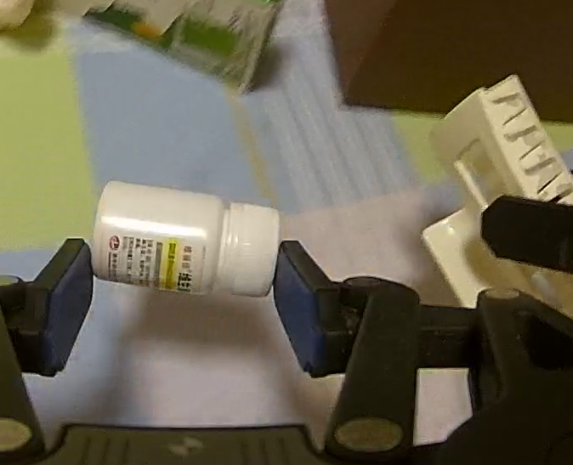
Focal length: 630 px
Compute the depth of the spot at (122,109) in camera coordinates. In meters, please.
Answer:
0.266 meters
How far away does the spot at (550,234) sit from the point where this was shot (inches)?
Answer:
6.5 inches
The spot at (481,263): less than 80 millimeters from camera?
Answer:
no
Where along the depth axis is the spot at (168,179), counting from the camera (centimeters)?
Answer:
25.8 centimeters
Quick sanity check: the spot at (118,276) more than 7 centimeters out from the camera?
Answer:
yes
